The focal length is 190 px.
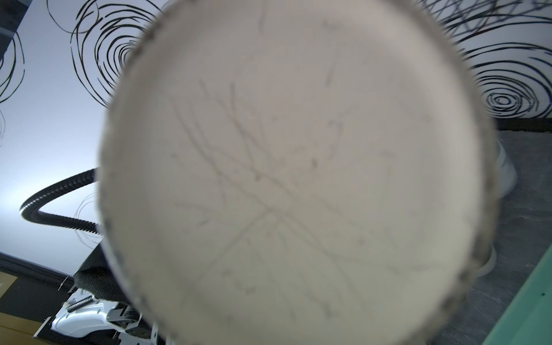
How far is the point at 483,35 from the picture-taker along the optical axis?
29.3cm

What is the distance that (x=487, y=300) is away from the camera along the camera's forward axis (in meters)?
0.253

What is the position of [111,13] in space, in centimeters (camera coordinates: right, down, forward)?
(-44.1, -41.4, 53.7)

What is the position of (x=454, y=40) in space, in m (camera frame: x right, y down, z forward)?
(0.310, -0.206, 0.324)

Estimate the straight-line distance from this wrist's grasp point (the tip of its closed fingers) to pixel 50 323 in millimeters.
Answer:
465

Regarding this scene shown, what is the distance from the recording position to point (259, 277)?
0.084 meters

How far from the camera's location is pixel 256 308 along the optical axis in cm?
6.8

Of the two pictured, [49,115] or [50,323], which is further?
[49,115]

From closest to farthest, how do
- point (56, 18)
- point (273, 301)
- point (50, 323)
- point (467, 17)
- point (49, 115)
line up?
point (273, 301) < point (467, 17) < point (50, 323) < point (56, 18) < point (49, 115)

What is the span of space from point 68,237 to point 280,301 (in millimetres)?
897

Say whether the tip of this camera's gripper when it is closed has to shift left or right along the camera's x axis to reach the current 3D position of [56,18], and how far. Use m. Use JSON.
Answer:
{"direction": "left", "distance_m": 0.569}

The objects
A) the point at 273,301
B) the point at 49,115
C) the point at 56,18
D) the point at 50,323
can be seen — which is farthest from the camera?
the point at 49,115

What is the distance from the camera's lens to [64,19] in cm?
51.8

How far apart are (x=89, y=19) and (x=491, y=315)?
100.1 cm

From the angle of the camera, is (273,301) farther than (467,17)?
No

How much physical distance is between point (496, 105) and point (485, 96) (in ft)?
0.082

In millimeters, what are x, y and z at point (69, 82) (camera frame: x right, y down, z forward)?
(-576, -240, 552)

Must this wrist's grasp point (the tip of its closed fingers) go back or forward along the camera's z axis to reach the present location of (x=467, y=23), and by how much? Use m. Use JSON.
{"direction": "forward", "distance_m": 0.199}

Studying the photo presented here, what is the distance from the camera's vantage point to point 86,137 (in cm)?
59.3

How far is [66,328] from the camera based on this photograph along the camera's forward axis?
0.314 metres

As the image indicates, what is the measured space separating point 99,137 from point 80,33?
0.269m

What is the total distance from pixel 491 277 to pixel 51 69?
103.0cm

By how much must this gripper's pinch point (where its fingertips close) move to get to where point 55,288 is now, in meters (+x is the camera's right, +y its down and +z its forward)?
(-0.710, 0.312, 0.544)

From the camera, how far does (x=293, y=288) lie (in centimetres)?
8.1

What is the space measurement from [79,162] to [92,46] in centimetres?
32.7

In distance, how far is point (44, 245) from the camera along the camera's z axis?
629 millimetres

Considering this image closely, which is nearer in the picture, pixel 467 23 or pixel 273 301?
pixel 273 301
